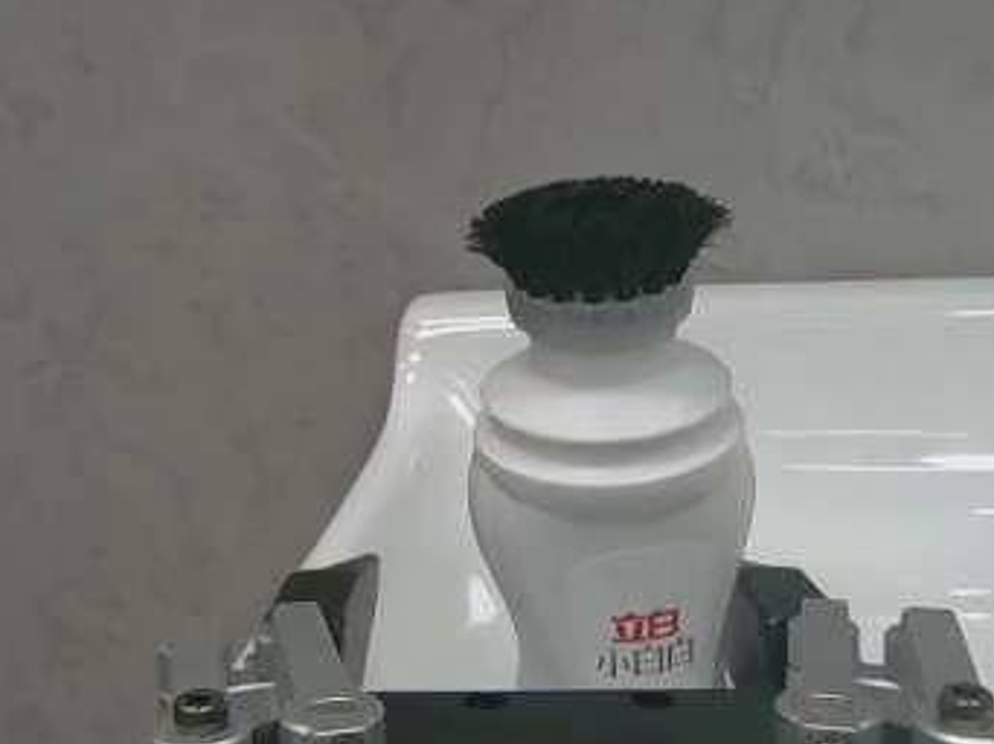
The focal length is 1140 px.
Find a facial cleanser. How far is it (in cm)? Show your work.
Pixel: (603, 492)
Opposite edges: (475, 434), (745, 434)
Apparent span = 745 − 475 = 270 px
Real span ≈ 3.8 cm
Depth = focal length × real span ÷ apparent span = 1140 × 3.8 ÷ 270 = 16.0 cm
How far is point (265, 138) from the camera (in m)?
0.39
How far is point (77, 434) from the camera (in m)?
0.45
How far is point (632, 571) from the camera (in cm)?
15.5
